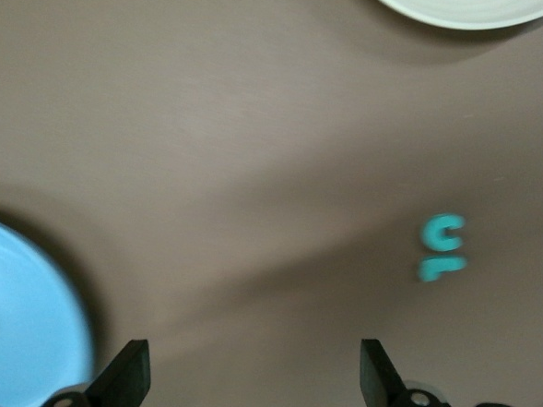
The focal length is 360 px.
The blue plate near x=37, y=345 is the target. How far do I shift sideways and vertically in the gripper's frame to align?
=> 17.4 centimeters left, 4.9 centimeters down.
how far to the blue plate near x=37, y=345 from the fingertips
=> 20.7 centimeters.
